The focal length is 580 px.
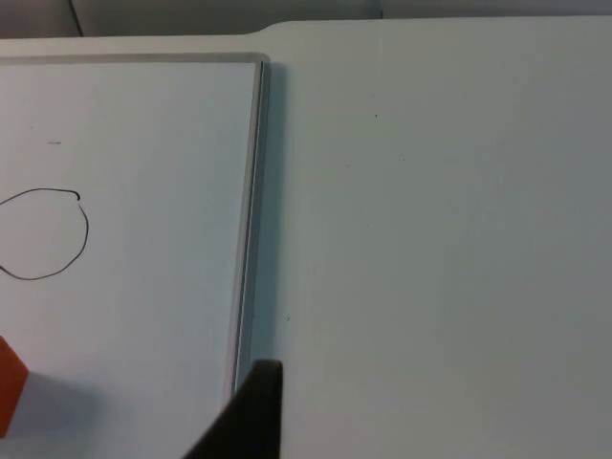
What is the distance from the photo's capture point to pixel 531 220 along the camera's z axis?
50.4cm

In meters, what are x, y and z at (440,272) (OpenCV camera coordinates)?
(0.109, 0.021, 0.471)

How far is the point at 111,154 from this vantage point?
1.850 feet

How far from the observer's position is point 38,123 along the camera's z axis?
0.60m

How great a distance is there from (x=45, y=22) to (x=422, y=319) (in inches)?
25.50

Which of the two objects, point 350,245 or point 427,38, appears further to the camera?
point 427,38

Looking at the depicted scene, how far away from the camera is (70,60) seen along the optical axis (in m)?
0.67

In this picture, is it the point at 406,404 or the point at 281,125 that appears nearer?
the point at 406,404

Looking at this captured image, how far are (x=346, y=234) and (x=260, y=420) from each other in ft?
1.36

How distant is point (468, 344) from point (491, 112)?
0.28m

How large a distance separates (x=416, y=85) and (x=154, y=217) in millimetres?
320

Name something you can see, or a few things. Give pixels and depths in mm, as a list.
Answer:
- bare white table (430, 240): 493 mm
- hand-drawn circle (43, 234): 498 mm

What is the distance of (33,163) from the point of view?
1.827ft

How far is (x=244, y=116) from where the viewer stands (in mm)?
599

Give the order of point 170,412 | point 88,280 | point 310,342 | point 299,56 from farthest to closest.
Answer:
1. point 299,56
2. point 88,280
3. point 310,342
4. point 170,412

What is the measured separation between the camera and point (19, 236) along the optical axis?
0.50 metres

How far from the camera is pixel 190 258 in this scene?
0.48 meters

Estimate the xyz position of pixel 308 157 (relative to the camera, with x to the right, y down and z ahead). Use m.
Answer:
(0.003, -0.087, 0.566)
